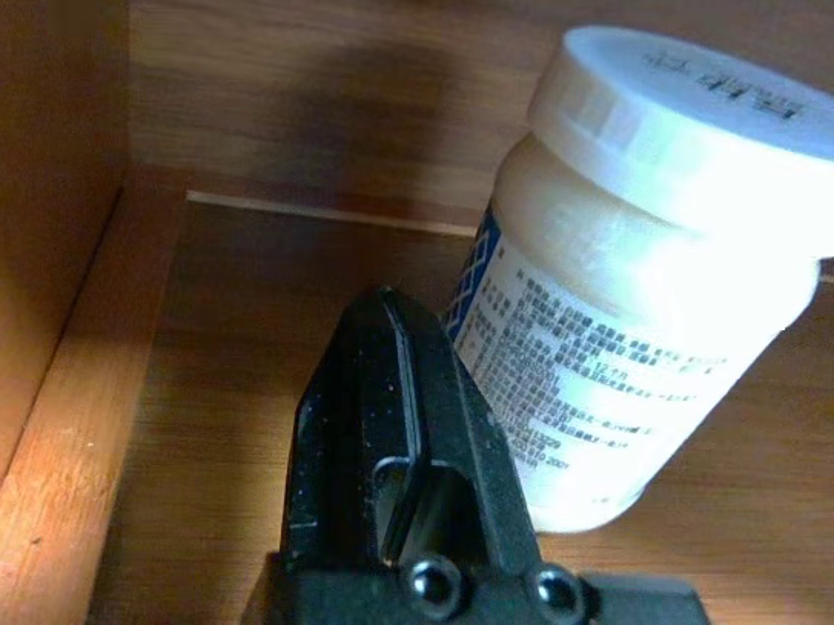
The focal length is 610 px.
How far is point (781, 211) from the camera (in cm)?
8.4
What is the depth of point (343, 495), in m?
0.066
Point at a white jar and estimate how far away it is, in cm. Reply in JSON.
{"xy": [655, 234], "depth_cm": 9.3}
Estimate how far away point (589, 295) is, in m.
0.099
